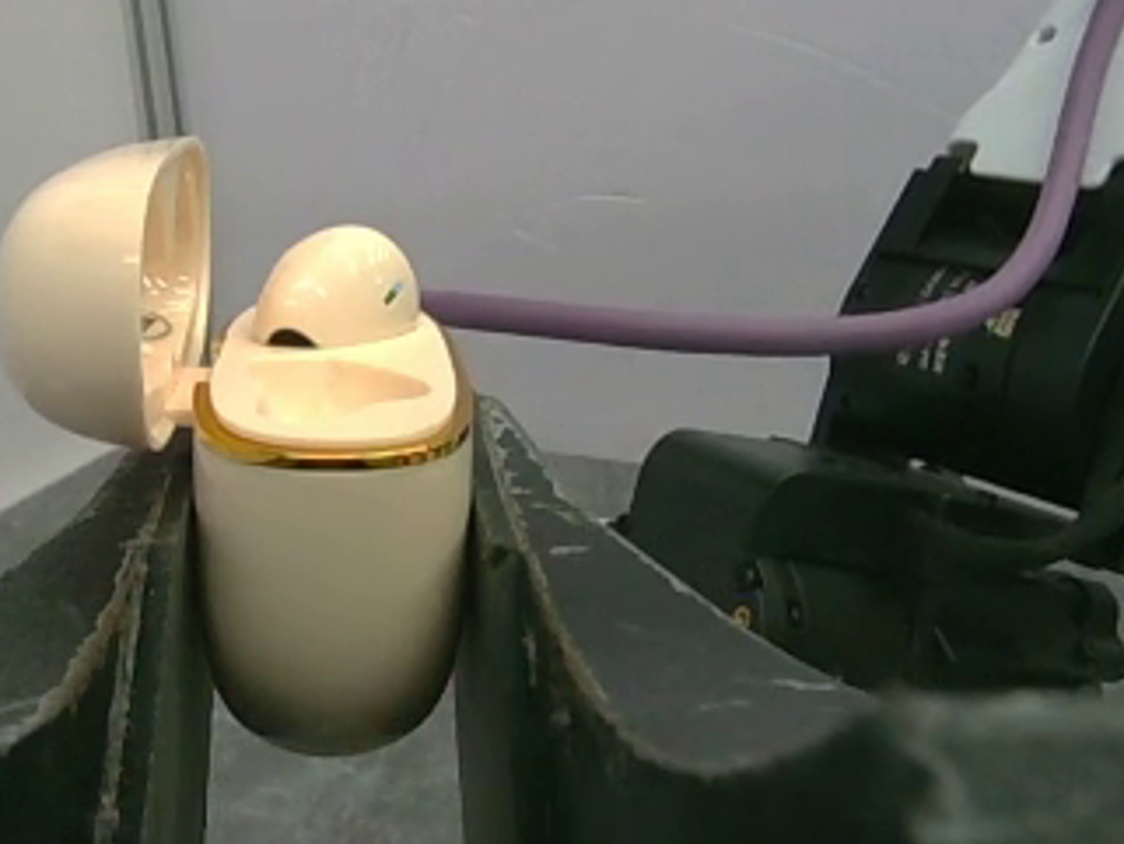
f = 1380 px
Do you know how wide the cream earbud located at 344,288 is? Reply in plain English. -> That'd be about 1.5 centimeters.
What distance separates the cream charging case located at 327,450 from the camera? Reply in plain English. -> Approximately 10.7 centimeters.
